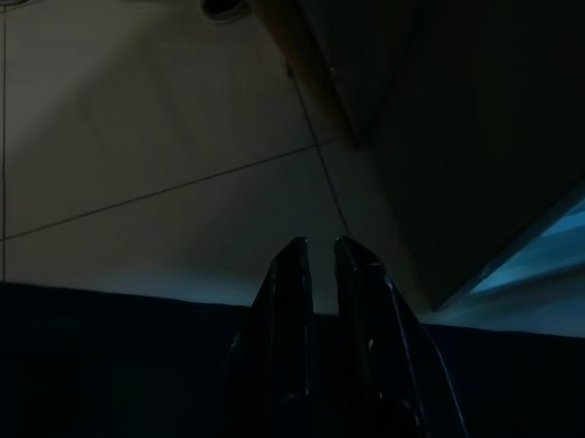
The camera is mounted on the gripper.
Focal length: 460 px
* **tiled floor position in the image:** (130, 153)
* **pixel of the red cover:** no red cover in view
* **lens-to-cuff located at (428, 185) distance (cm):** not found
